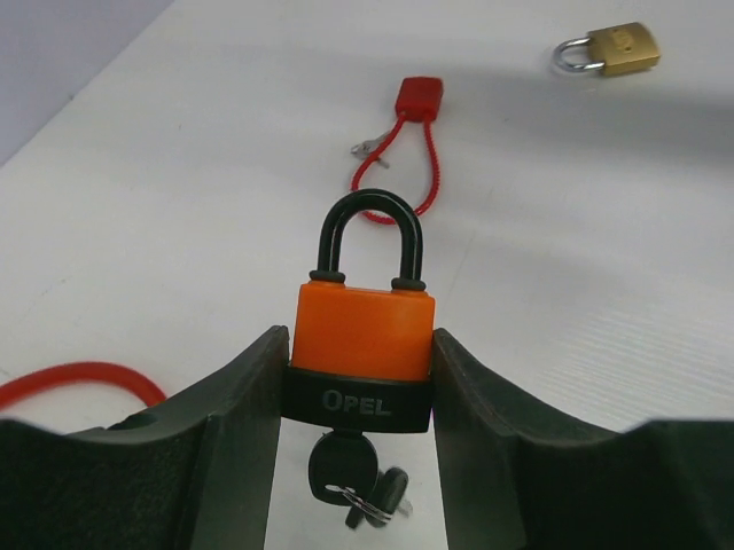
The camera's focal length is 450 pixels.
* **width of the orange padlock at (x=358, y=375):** 4.0 centimetres
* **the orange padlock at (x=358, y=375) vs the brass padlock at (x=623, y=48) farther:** The brass padlock
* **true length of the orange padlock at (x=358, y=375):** 7.1 centimetres
